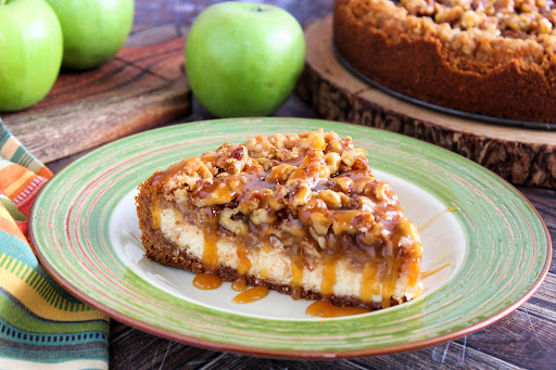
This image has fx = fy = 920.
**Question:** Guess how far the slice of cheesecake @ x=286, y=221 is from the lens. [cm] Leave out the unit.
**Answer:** 36.4

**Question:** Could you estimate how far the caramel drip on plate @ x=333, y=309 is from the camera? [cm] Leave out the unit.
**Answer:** 36.8

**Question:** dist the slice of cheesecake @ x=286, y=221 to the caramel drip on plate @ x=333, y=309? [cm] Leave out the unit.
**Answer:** 4.0

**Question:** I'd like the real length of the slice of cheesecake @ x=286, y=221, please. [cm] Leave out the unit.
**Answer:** 11.6

